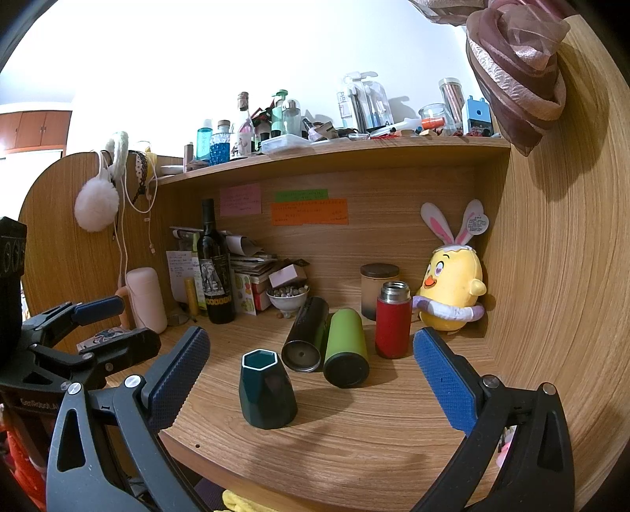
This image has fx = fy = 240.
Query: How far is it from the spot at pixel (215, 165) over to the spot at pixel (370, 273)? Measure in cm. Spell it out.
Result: Forty-one centimetres
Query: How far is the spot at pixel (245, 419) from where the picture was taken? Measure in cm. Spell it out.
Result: Twenty-six centimetres
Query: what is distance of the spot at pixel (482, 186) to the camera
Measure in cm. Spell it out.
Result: Forty-one centimetres
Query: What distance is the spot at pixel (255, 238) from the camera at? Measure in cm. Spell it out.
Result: Sixty-nine centimetres
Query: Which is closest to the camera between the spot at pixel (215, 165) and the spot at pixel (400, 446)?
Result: The spot at pixel (400, 446)
